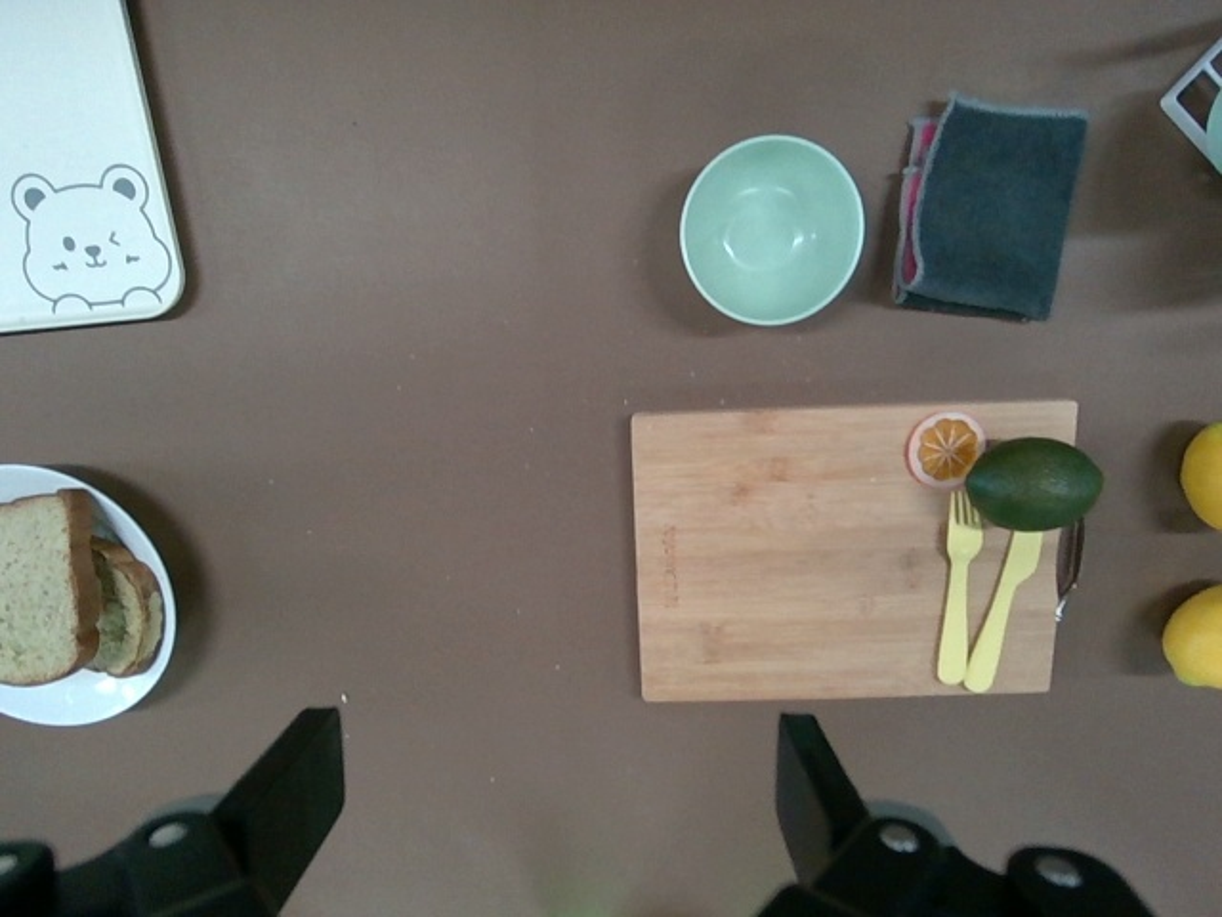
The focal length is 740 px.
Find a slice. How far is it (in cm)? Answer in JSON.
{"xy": [48, 581], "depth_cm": 55.2}
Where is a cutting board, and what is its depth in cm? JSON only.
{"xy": [791, 539], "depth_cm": 57.1}
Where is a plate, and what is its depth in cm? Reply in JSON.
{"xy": [83, 698], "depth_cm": 62.2}
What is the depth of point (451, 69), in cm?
52.1
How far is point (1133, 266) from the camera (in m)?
0.528
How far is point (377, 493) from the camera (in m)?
0.593
